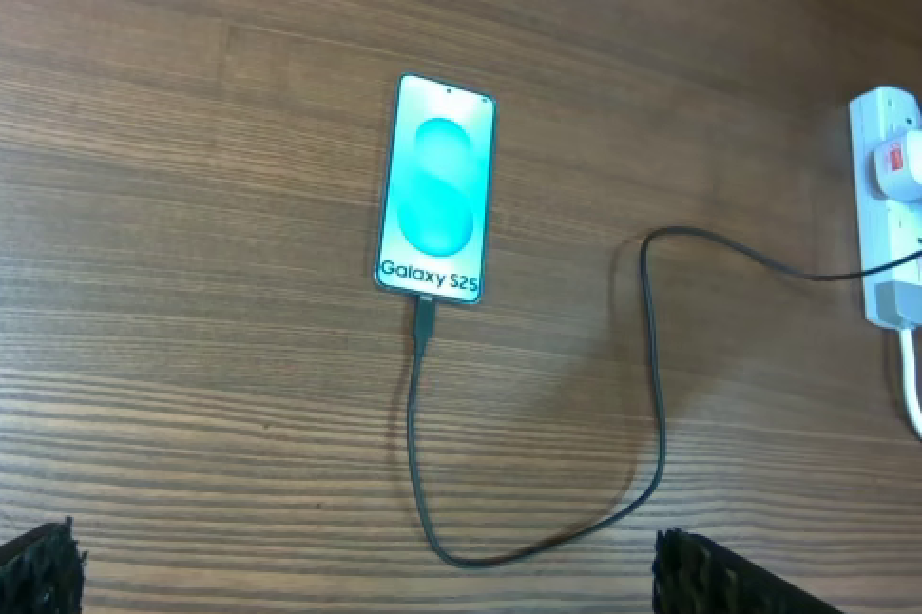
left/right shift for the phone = Right: 4 cm.
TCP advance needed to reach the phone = 33 cm.
